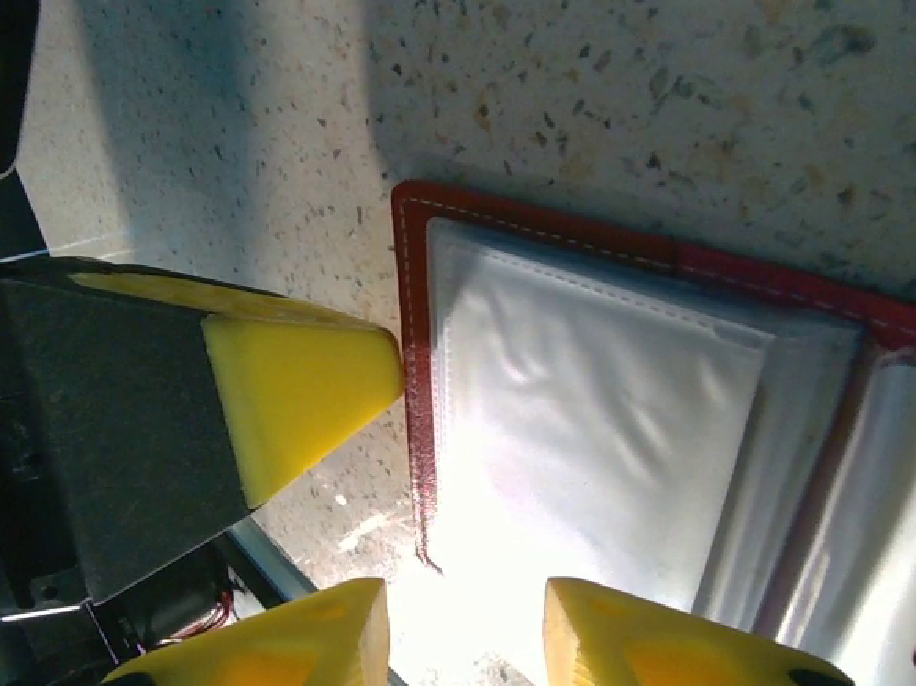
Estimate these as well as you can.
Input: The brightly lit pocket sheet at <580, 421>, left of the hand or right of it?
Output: right
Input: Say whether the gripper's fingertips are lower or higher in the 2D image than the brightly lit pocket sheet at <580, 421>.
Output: lower
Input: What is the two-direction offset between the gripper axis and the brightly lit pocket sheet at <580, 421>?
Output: 0.7 inches to the right, 1.0 inches up
